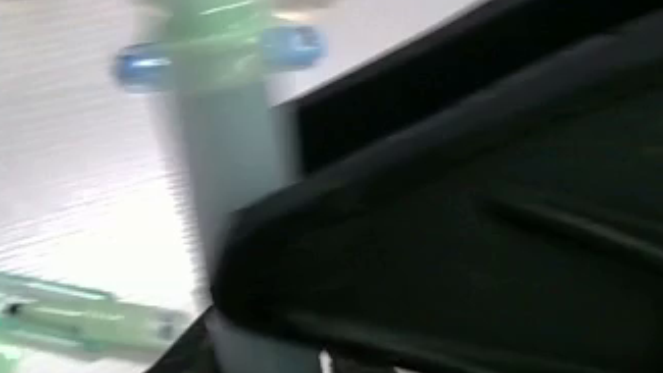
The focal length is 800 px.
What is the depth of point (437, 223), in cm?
9.5
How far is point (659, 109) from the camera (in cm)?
9.2
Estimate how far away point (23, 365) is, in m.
0.34
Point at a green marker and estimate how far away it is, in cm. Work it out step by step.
Position in the image: (56, 314)
Opposite edges: (42, 343), (54, 283)
Size in pixels = √((54 - 42)² + (343 - 283)²) = 61 px
Physical size ≈ 2.7 cm
Depth = focal length × physical size / size in pixels = 800 × 2.7 / 61 = 35.4 cm
